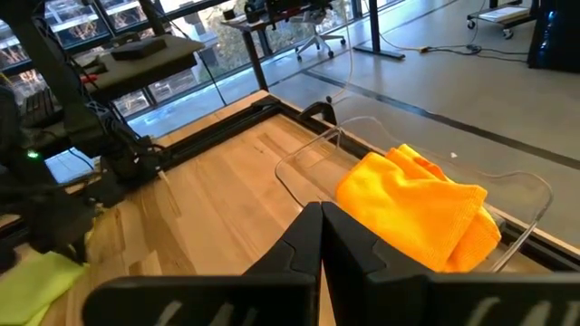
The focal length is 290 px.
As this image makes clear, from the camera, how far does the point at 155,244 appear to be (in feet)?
1.544

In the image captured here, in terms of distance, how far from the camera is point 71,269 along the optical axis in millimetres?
458

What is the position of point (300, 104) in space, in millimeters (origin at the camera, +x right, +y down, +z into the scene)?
(59, -572, 2800)

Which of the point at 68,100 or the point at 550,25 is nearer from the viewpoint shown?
the point at 68,100

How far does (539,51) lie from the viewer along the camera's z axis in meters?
2.230

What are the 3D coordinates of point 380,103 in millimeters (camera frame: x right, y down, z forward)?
(719, -512, 2460)

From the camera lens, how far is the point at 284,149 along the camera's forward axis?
599 millimetres

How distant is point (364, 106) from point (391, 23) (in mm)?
2039

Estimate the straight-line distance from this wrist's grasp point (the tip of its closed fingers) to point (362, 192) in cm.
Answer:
25.0

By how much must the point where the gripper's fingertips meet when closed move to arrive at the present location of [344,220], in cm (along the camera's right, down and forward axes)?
(0.5, -0.2, -2.1)

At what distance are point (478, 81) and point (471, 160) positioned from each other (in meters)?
1.033

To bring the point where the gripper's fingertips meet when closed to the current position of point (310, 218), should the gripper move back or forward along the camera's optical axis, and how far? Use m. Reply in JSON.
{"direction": "back", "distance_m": 0.020}

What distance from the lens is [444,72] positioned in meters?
2.611

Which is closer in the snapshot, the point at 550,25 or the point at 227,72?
the point at 550,25

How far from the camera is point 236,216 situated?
47.8 centimetres

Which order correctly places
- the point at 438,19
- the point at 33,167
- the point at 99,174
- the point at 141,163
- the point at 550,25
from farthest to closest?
1. the point at 438,19
2. the point at 550,25
3. the point at 99,174
4. the point at 141,163
5. the point at 33,167

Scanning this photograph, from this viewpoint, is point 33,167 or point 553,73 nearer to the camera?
point 33,167

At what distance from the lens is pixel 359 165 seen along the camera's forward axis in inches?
14.70

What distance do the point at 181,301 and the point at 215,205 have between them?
0.497m

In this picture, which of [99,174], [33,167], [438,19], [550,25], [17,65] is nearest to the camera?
[33,167]

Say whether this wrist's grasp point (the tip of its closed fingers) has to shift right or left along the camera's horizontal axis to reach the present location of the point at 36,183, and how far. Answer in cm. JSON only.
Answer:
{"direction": "left", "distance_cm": 32.9}

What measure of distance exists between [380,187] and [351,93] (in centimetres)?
250.0

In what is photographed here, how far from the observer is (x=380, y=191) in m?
0.344

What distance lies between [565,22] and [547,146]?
1.060m

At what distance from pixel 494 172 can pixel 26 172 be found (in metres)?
1.897

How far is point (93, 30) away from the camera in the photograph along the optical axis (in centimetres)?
289.9

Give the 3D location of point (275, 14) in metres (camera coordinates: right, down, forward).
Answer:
(-0.150, -1.176, 2.282)
